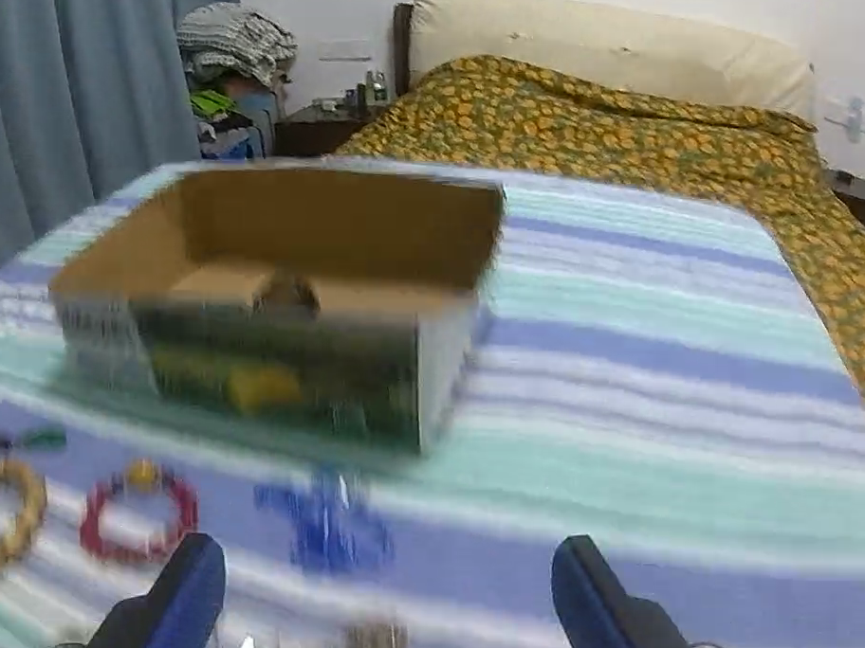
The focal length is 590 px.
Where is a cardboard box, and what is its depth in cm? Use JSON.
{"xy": [198, 240], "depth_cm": 52.3}
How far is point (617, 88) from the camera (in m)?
1.878
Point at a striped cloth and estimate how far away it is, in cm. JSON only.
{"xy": [657, 393], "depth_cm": 35.5}
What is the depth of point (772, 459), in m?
0.299
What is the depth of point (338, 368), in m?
0.311
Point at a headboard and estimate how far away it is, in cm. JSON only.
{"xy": [641, 51], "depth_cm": 178.6}
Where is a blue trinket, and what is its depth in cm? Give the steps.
Pixel: (340, 534)
Edge pixels: (294, 542), (361, 497)
Span in pixels = √((361 − 294)² + (542 − 497)²) = 81 px
Actual span ≈ 4.2 cm
Depth = focal length × actual span / span in pixels = 590 × 4.2 / 81 = 30.6 cm
